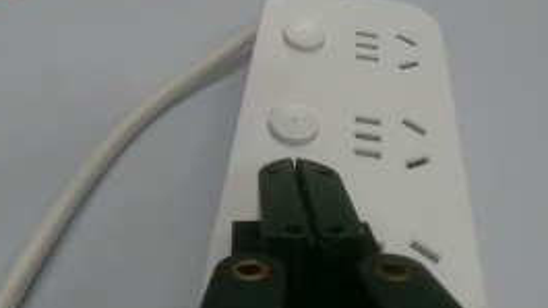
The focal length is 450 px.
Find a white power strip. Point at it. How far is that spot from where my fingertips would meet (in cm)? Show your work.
Where the fingertips would meet: at (286, 203), depth ≈ 11.4 cm
White power strip: at (350, 106), depth ≈ 14.2 cm
Ahead = object depth − fingertip depth = 14.2 − 11.4 = 2.8 cm
Right of the fingertips ≈ 2.3 cm
Down from the fingertips ≈ -2.9 cm
Straight-line distance = √(ahead² + right² + down²) = √(2.8² + 2.3² + (-2.9)²) = 4.6 cm
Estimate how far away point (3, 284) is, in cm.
12.8
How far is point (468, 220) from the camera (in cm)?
11.9
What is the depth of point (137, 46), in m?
0.20
